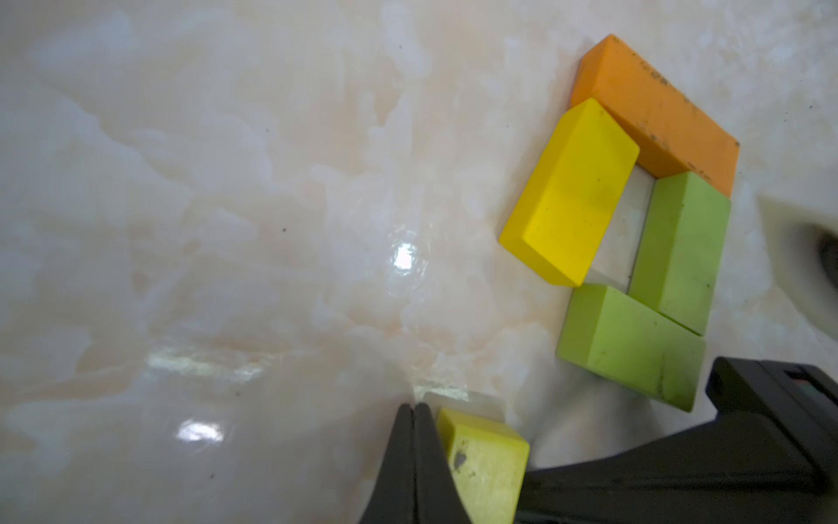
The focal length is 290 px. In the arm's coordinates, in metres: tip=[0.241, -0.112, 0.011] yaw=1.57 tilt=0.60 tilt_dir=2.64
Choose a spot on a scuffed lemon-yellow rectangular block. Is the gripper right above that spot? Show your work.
Scuffed lemon-yellow rectangular block: pixel (483, 462)
Going straight down, the gripper lands at: (412, 417)
Gap right in the picture ~ 0.016 m
Gap up in the picture ~ -0.007 m
Picture right, in the arm's axes = (cos(yaw), sin(yaw)) = (cos(1.57), sin(1.57)) = (0.001, 1.000)
Picture up, in the arm's axes = (-sin(yaw), cos(yaw)) = (-1.000, 0.001)
Move = gap right * picture right + gap up * picture up = 0.016 * (0.001, 1.000) + (-0.007) * (-1.000, 0.001) = (0.007, 0.016) m
New position = tip + move = (0.241, -0.112) + (0.007, 0.016) = (0.248, -0.096) m
Distance to move = sqrt(0.007**2 + 0.016**2) = 0.017 m
Lined up (within 0.02 m)? 0.017 < 0.02, so yes
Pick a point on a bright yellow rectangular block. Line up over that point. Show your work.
Bright yellow rectangular block: pixel (567, 195)
Going straight down, the gripper lands at: (412, 417)
Gap right in the picture ~ 0.053 m
Gap up in the picture ~ 0.070 m
Picture right, in the arm's axes = (cos(yaw), sin(yaw)) = (cos(1.57), sin(1.57)) = (0.001, 1.000)
Picture up, in the arm's axes = (-sin(yaw), cos(yaw)) = (-1.000, 0.001)
Move = gap right * picture right + gap up * picture up = 0.053 * (0.001, 1.000) + 0.070 * (-1.000, 0.001) = (-0.070, 0.053) m
New position = tip + move = (0.241, -0.112) + (-0.070, 0.053) = (0.171, -0.059) m
Distance to move = sqrt((-0.070)**2 + 0.053**2) = 0.088 m
Lined up before the move (within 0.02 m)? 0.088 >= 0.02, so no
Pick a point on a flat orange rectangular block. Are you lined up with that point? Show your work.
Flat orange rectangular block: pixel (657, 113)
Going straight down, the gripper lands at: (412, 417)
Gap right in the picture ~ 0.101 m
Gap up in the picture ~ 0.105 m
Picture right, in the arm's axes = (cos(yaw), sin(yaw)) = (cos(1.57), sin(1.57)) = (0.001, 1.000)
Picture up, in the arm's axes = (-sin(yaw), cos(yaw)) = (-1.000, 0.001)
Move = gap right * picture right + gap up * picture up = 0.101 * (0.001, 1.000) + 0.105 * (-1.000, 0.001) = (-0.105, 0.101) m
New position = tip + move = (0.241, -0.112) + (-0.105, 0.101) = (0.136, -0.011) m
Distance to move = sqrt((-0.105)**2 + 0.101**2) = 0.146 m
Lined up (within 0.02 m)? 0.146 >= 0.02, so no
